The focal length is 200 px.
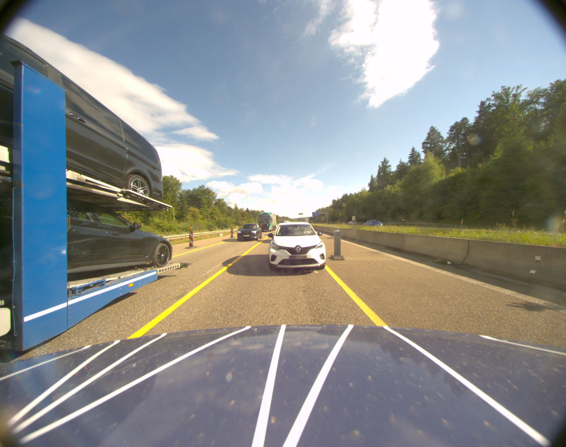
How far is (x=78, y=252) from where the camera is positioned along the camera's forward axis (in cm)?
315

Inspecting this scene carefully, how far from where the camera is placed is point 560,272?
4.18m

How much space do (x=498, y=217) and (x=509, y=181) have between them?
16.6ft

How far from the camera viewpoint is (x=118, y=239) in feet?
13.6

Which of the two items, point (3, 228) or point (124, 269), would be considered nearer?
point (3, 228)

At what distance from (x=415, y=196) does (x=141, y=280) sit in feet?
159

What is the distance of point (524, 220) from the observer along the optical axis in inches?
912

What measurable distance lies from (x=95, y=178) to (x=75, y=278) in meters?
1.79

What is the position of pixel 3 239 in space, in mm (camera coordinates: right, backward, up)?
(-3066, -2173, -155)

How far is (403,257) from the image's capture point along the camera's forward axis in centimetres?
880

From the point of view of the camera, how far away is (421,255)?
27.2 feet

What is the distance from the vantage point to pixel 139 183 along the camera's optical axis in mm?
4774

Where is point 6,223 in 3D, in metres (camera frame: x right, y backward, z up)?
(-3.40, -2.43, 0.03)

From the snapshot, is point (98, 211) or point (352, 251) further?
point (352, 251)

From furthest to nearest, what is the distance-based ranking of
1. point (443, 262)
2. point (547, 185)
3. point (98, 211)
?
point (547, 185)
point (443, 262)
point (98, 211)

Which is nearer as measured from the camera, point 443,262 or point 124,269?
point 124,269

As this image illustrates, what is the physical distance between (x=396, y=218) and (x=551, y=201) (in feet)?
103

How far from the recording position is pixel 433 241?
789 centimetres

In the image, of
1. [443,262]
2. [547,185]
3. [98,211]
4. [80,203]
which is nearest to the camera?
[80,203]

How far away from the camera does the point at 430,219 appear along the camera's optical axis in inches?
1493

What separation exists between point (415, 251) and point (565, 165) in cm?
2502

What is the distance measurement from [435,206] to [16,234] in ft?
158

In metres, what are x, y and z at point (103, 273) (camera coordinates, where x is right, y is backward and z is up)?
(-3.36, -3.70, -0.89)
